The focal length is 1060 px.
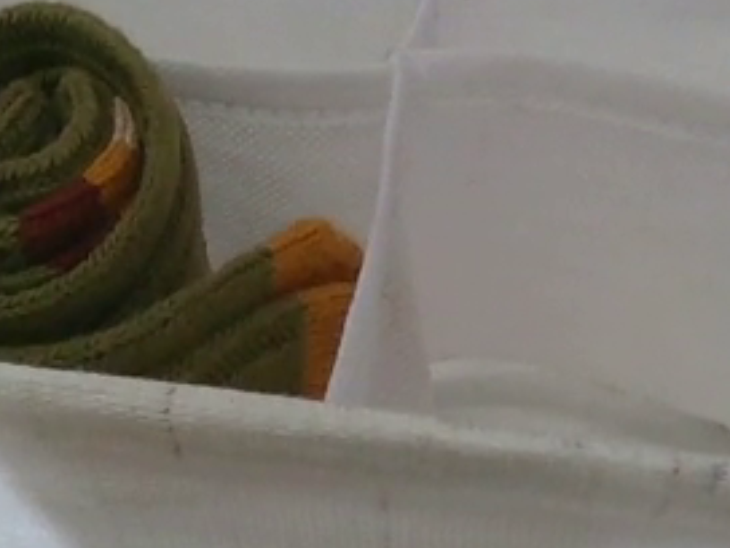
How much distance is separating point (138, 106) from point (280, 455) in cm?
5.7

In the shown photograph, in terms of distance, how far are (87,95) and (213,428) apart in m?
0.058

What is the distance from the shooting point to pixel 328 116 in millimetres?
162

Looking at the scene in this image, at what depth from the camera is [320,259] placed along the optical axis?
0.440 ft

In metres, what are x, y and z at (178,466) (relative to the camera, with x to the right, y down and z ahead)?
(-0.017, 0.018, 0.102)

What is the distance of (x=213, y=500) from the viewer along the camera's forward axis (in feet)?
0.347

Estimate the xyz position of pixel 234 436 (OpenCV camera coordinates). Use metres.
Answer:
(-0.012, 0.015, 0.097)

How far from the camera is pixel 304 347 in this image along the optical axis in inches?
5.46

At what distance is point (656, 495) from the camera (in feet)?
0.304

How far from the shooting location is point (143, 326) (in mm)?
126

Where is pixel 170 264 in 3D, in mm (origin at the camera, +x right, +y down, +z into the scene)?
(-24, -1, 132)

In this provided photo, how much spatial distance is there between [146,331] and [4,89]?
0.039 metres

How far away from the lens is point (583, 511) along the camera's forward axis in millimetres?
96

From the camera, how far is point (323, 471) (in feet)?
0.323

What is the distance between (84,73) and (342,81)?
4.1cm

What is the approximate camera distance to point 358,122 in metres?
0.161
